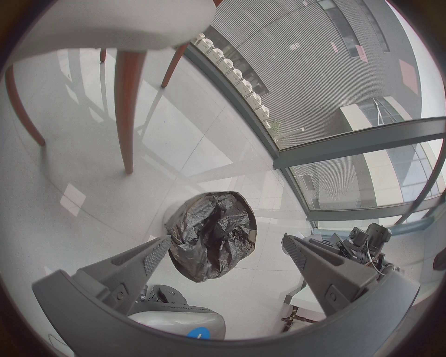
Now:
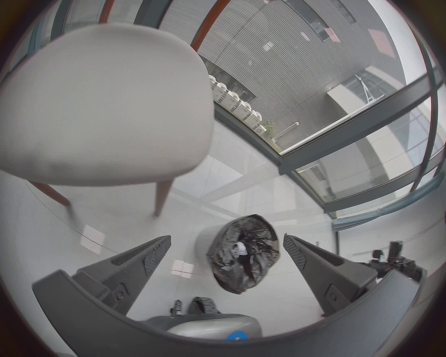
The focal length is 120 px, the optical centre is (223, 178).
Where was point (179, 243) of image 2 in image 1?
[146, 211]
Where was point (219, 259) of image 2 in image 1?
[178, 234]
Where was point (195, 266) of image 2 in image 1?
hidden
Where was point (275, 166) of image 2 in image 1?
[271, 159]
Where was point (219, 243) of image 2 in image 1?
[182, 214]
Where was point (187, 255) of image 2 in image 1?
[152, 227]
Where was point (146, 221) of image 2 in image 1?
[115, 178]
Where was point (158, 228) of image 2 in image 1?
[126, 189]
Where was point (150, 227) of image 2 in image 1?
[118, 186]
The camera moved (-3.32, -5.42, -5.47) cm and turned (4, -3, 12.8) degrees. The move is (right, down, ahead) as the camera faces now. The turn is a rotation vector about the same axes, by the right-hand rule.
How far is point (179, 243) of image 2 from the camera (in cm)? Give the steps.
Match in image 1: (146, 211)
Lens distortion: too large to triangulate
Depth ≈ 36.5 cm
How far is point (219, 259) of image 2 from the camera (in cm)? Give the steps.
Match in image 1: (178, 234)
Lens distortion: too large to triangulate
Depth ≈ 24.7 cm
